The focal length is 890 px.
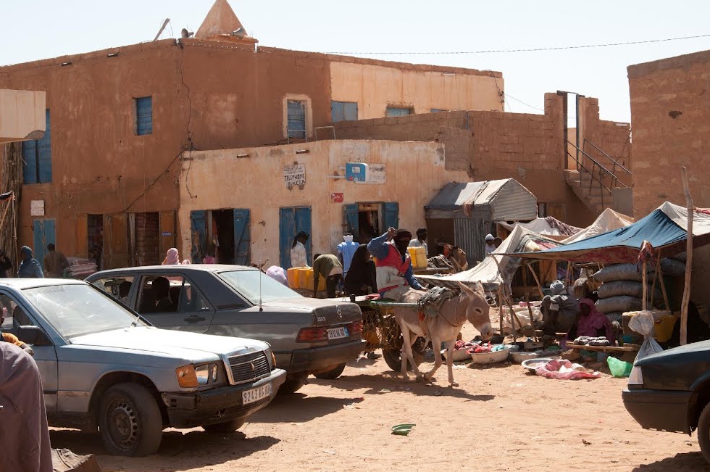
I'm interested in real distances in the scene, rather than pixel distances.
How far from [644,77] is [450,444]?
949 centimetres

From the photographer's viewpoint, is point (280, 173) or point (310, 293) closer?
point (310, 293)

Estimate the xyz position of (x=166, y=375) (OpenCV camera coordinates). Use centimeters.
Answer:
(-154, 114, 727)

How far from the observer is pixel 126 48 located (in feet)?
85.3

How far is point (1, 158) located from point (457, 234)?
16.0 meters

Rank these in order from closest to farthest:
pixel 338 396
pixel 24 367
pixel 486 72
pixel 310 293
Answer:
pixel 24 367, pixel 338 396, pixel 310 293, pixel 486 72

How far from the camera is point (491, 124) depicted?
2515cm

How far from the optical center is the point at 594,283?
14798mm

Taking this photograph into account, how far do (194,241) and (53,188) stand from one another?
21.1 ft

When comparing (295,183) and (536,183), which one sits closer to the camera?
(295,183)

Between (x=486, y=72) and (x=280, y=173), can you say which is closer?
(x=280, y=173)

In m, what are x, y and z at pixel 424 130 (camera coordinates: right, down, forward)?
(1.90, -2.91, 24.49)

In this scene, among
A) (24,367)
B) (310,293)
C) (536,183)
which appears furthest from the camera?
(536,183)

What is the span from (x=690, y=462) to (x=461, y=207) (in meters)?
16.0

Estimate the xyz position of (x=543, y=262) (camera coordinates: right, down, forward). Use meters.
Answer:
(4.36, 0.62, 20.56)

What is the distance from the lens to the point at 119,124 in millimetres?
26475

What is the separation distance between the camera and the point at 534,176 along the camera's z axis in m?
26.6

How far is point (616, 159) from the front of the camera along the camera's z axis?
2997cm

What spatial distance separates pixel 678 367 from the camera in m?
6.58

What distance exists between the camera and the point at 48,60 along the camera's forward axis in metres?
28.0

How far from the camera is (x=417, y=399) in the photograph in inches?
406

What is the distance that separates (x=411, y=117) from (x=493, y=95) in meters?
9.98

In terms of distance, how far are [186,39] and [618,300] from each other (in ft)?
53.7
